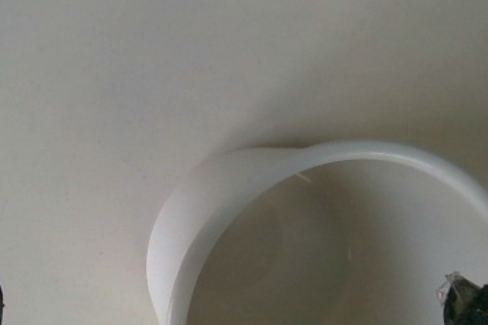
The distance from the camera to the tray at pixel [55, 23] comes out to 20 centimetres.
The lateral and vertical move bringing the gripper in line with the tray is 5 centimetres to the left and 2 centimetres up.
